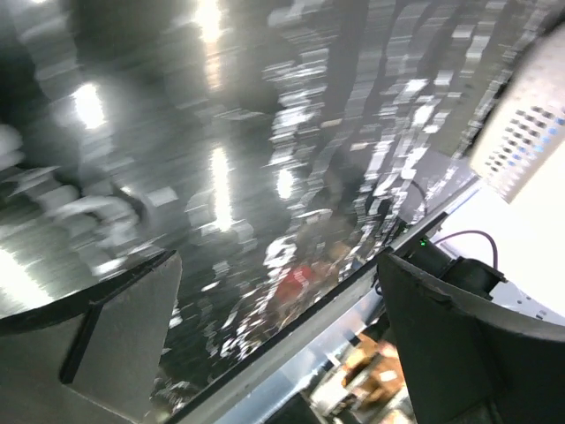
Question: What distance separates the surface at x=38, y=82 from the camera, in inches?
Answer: 3in or so.

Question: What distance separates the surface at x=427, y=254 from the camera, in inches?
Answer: 23in or so.

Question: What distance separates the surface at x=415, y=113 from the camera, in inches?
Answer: 10in or so.

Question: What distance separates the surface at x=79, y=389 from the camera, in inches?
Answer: 3in or so.

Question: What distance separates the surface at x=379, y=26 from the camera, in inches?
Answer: 7in or so.

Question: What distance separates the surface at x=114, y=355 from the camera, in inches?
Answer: 4in or so.

